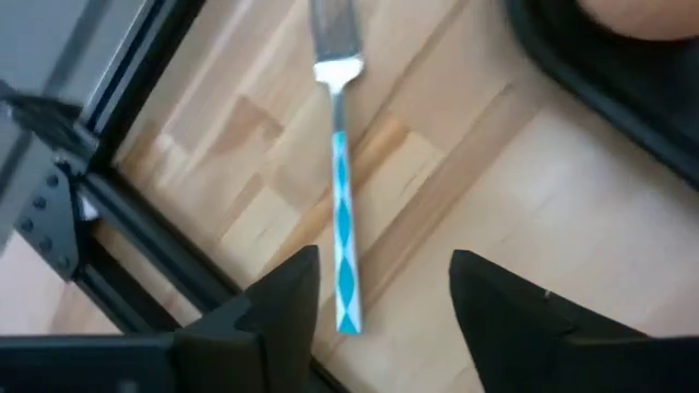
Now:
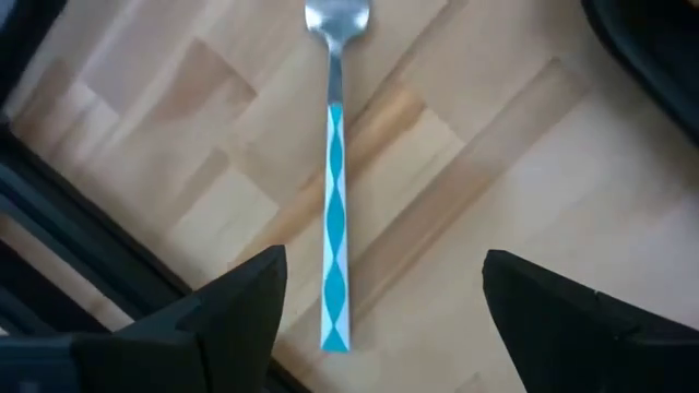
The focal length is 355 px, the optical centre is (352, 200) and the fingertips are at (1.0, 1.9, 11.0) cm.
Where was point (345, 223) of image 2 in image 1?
[352, 226]
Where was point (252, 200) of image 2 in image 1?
[281, 210]
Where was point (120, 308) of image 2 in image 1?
[190, 302]
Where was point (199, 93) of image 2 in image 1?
[242, 132]
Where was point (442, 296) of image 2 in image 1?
[438, 285]
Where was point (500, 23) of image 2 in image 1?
[462, 60]
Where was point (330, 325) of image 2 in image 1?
[343, 311]
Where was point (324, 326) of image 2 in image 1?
[339, 312]
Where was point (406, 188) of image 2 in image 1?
[401, 194]
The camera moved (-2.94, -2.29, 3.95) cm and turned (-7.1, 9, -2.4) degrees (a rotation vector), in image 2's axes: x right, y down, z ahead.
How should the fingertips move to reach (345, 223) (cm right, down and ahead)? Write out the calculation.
Match in image 1: (352, 226)
Lens distortion: small
Without the rotation = (352, 226) rotated by (7.1, -9, 2.4) degrees = (296, 181)
Parallax in x = 296 - 345 = -49 px
Pixels from centre = 296 - 352 = -56 px
Depth = (focal length * move right - pixels from centre * move ahead) / parallax = (355 * (-2.94) - (-56) * 3.95) / (-49) = (-1043.7 - (-221.2)) / (-49) = -822.5 / (-49) = 16.8 cm
Right of the camera = (x - centre x) * depth / focal length = (345 - 352) * 16.8 / 355 = -0.3 cm
Down from the camera = (y - centre y) * depth / focal length = (223 - 200) * 16.8 / 355 = 1.1 cm
Offset = (right, down, depth) - fingertips = (-0.3, 1.1, 16.8) - (1.0, 1.9, 11.0) = (-1.3, -0.8, 5.8) cm
Between the fingers? no
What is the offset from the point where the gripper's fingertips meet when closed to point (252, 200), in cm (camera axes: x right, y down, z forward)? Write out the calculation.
Match in image 1: (281, 210)
Lens distortion: small
Without the rotation = (281, 210) rotated by (7.1, -9, 2.4) degrees = (221, 161)
Parallax in y = 161 - 200 = -39 px
Pixels from centre = 161 - 200 = -39 px
Depth = (focal length * move down - pixels from centre * move ahead) / parallax = (355 * (-2.29) - (-39) * 3.95) / (-39) = (-812.95 - (-154.05)) / (-39) = -658.9 / (-39) = 16.9 cm
Right of the camera = (x - centre x) * depth / focal length = (252 - 352) * 16.9 / 355 = -4.8 cm
Down from the camera = (y - centre y) * depth / focal length = (200 - 200) * 16.9 / 355 = 0.0 cm
Offset = (right, down, depth) - fingertips = (-4.8, 0.0, 16.9) - (1.0, 1.9, 11.0) = (-5.8, -1.9, 5.9) cm
Between the fingers? no
